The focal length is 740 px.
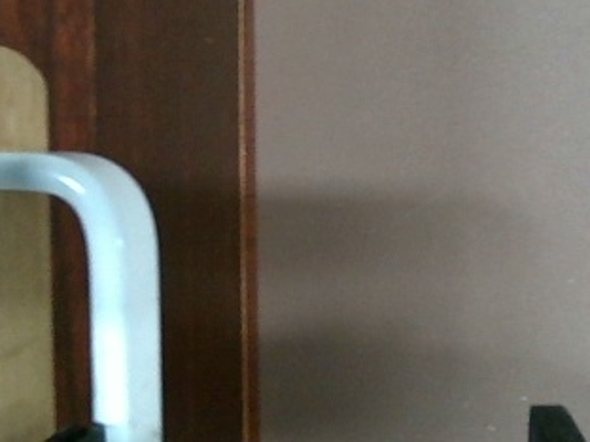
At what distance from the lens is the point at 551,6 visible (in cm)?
24.8

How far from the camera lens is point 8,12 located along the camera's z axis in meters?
0.156

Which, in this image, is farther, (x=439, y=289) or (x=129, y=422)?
(x=439, y=289)

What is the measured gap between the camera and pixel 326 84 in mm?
281

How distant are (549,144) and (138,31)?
5.70 inches

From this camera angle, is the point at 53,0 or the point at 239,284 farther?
the point at 239,284

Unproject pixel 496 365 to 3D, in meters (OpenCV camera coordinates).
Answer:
(0.075, 0.053, 0.270)

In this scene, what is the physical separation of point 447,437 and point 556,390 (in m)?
0.046

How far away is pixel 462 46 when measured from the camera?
26.1 cm

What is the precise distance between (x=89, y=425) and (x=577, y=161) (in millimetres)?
184

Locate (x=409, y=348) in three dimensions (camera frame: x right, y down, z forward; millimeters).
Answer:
(44, 48, 281)

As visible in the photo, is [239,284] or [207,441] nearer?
[207,441]

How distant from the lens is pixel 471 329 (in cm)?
27.2

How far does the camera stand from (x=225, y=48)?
0.882 feet

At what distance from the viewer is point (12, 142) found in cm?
15.3

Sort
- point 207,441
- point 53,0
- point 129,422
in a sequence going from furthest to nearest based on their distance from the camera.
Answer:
point 207,441, point 53,0, point 129,422

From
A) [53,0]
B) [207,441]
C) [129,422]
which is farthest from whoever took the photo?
[207,441]

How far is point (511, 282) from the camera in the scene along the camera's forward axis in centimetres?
26.4

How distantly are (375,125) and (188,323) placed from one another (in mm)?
100

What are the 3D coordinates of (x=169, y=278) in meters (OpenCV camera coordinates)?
(-0.038, 0.017, 0.233)

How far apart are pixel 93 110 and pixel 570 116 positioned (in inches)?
6.33

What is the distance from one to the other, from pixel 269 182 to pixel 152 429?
0.159 metres

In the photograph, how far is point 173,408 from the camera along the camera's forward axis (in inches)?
9.38
